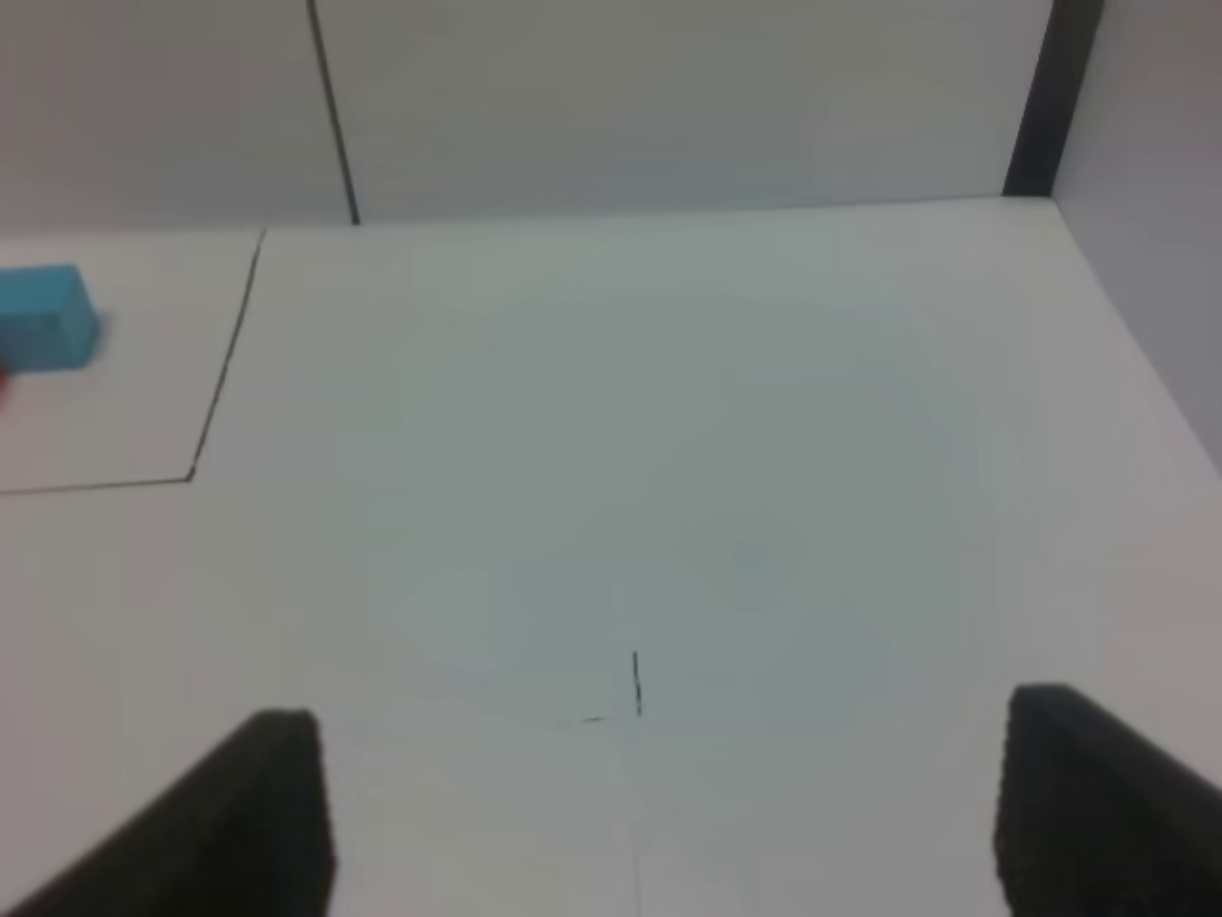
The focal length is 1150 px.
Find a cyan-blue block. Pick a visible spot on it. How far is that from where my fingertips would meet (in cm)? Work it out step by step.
Where the fingertips would meet: at (651, 760), depth: about 12.0 cm
Cyan-blue block: at (48, 319), depth: about 57.9 cm
Ahead = object depth - fingertip depth = 57.9 - 12.0 = 45.9 cm
Right of the fingertips: about -28.2 cm
Down from the fingertips: about -10.3 cm
Total distance = sqrt(ahead^2 + right^2 + down^2) = sqrt(45.9^2 + (-28.2)^2 + (-10.3)^2) = 54.8 cm
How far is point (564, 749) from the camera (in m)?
0.424
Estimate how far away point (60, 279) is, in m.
0.595
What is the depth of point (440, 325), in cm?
63.0
